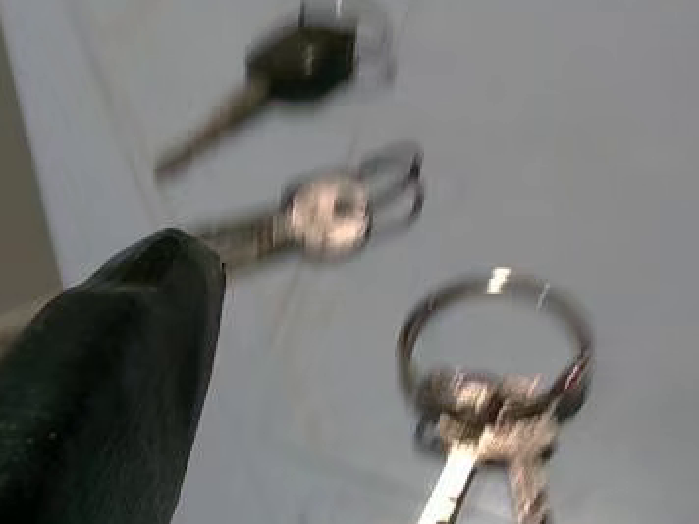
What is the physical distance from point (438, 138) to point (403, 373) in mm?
80

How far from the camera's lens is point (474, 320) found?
181 millimetres

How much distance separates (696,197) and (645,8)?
3.58 inches

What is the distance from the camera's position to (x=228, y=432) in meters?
0.17

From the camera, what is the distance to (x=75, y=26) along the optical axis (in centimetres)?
30.2

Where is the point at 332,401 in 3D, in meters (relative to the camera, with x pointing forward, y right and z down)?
(0.173, -0.003, 0.030)

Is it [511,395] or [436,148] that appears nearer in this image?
[511,395]

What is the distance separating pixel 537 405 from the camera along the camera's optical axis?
162mm

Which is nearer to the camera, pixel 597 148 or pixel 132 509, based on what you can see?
pixel 132 509

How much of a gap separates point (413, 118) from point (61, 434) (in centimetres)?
18.3

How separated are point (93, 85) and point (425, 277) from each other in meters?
0.15

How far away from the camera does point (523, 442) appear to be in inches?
6.22

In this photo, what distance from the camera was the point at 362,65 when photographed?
255 millimetres

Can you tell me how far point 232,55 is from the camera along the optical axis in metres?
0.27

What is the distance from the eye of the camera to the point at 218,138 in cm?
24.1

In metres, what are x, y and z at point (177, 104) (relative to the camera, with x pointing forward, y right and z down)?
(0.256, -0.054, -0.050)

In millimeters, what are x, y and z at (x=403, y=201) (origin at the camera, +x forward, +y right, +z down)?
(211, 15, -16)

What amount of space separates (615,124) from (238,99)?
4.49 inches

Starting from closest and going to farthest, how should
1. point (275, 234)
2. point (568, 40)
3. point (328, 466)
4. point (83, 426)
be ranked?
1. point (83, 426)
2. point (328, 466)
3. point (275, 234)
4. point (568, 40)

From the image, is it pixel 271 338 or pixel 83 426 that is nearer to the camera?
pixel 83 426

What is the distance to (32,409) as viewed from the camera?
0.212 ft

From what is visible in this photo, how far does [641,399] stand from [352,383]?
0.200 ft

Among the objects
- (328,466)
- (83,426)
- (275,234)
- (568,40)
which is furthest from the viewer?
(568,40)
